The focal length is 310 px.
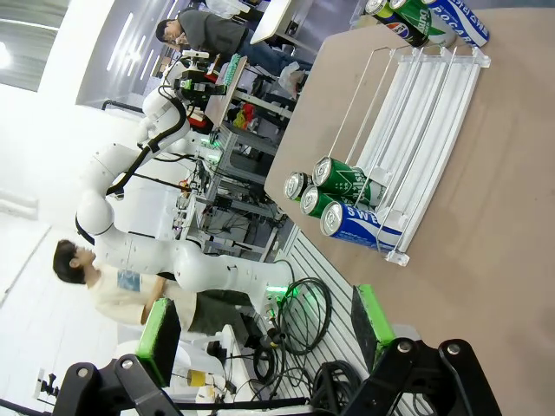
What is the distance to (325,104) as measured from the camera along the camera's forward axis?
860 mm

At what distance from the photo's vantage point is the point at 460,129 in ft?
1.420

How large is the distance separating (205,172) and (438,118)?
252.6cm

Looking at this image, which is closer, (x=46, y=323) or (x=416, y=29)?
(x=416, y=29)

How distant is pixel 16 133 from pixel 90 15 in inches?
70.65

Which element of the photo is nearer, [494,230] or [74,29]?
[494,230]

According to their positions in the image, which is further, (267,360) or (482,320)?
(267,360)

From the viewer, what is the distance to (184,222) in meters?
2.690

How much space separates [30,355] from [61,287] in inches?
39.92

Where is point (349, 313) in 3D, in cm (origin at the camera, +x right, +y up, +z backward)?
(18.1, -24.7, -77.2)

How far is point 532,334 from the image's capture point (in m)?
0.263

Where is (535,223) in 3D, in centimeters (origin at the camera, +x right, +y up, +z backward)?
(31.7, -0.7, -29.7)

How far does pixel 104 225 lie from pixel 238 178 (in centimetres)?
210.4

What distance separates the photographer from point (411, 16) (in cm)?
43.9

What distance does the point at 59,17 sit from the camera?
292.3 centimetres

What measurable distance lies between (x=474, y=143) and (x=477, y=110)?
0.188 feet

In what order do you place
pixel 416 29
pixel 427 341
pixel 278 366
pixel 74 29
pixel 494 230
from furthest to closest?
pixel 74 29 → pixel 278 366 → pixel 416 29 → pixel 427 341 → pixel 494 230

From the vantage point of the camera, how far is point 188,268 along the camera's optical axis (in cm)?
86.3

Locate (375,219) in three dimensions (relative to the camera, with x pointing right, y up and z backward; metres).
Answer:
(0.149, -0.004, -0.466)

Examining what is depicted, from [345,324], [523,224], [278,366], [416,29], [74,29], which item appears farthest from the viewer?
[74,29]

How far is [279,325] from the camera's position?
0.978 metres

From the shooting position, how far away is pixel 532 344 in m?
0.259

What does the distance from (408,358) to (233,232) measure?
351.6 centimetres
